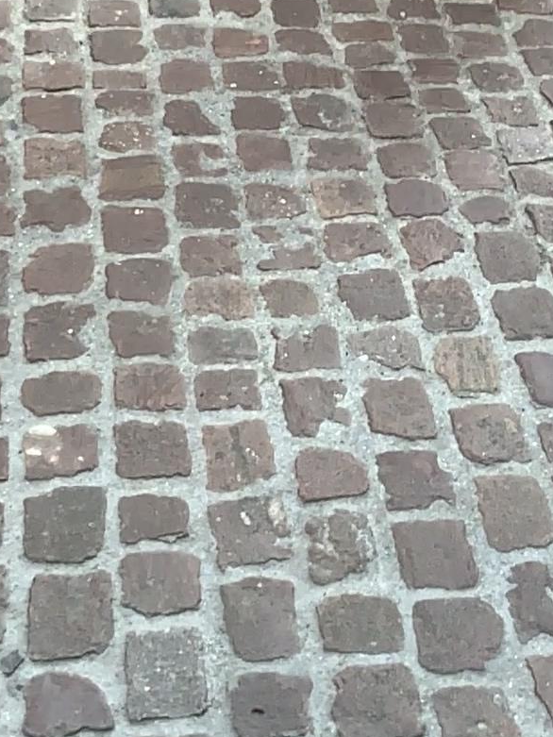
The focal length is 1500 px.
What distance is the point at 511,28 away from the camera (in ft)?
8.48

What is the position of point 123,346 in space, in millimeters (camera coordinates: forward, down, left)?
(1985, -29, 200)

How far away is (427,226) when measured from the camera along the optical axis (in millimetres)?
2192

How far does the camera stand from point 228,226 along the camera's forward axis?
85.0 inches

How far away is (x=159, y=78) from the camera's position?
2.40 metres

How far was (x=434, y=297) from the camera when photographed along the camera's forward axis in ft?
6.85

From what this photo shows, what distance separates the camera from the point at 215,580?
1.74 metres

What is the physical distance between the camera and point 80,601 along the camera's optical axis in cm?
171

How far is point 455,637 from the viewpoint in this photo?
1.70 m

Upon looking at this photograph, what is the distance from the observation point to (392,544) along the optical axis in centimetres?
179
